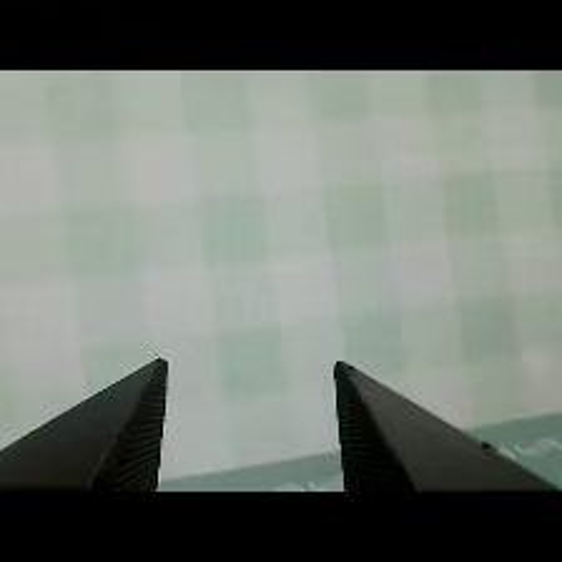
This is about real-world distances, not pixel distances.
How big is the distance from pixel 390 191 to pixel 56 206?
8.02 inches

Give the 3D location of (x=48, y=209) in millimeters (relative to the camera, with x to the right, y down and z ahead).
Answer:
(-124, -47, 350)

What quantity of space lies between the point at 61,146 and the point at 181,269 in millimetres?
100

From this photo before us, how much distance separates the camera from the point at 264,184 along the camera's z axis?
37.0cm

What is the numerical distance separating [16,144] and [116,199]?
6.4 cm

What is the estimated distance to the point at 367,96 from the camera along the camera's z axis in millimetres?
383

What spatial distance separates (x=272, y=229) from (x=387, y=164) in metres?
0.086

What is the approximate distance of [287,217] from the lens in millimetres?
371

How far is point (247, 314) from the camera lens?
1.195ft

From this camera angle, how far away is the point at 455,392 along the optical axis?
38.0cm

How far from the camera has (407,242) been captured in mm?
383

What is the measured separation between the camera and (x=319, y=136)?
37.7 centimetres

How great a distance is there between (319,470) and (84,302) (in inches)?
6.79

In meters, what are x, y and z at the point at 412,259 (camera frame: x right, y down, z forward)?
(0.096, -0.020, 0.383)

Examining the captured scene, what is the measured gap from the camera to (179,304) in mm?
359

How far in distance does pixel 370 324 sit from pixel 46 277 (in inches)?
7.72

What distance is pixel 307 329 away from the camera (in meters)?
0.369

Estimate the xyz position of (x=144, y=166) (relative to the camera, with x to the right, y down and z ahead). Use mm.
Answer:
(-70, -74, 359)
